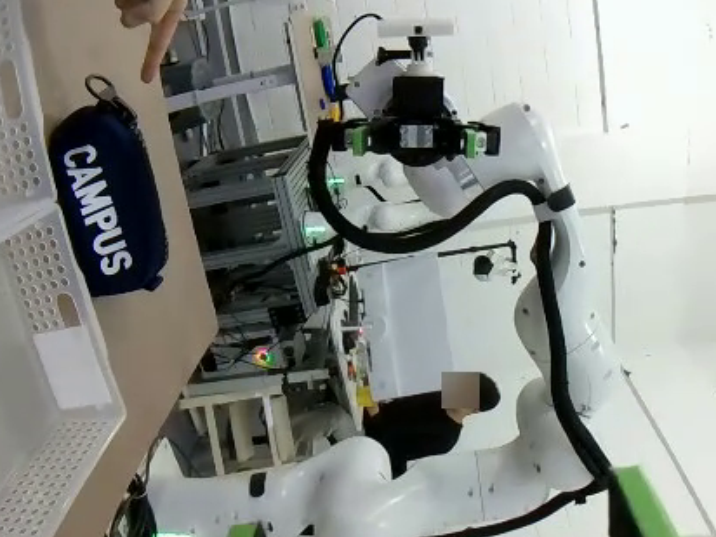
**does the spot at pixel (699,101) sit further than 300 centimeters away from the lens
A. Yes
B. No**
A

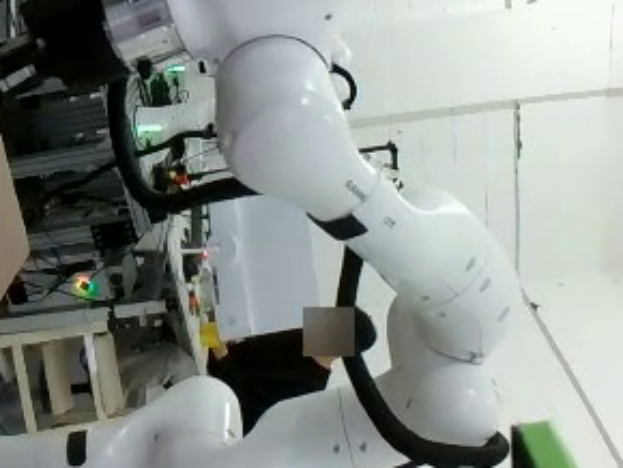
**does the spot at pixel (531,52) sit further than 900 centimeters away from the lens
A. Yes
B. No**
B

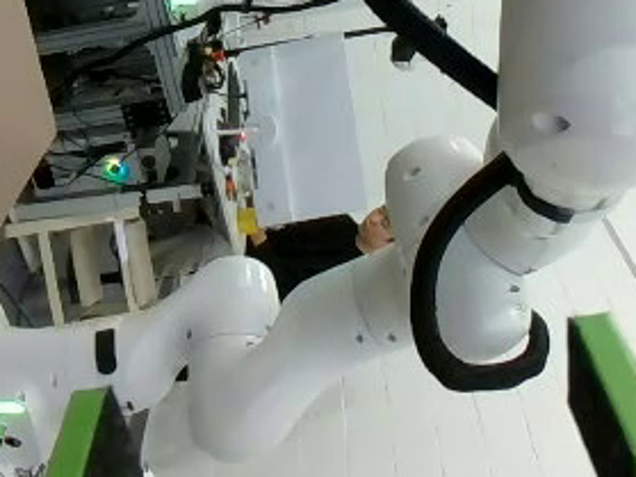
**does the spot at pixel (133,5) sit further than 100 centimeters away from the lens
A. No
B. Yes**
B

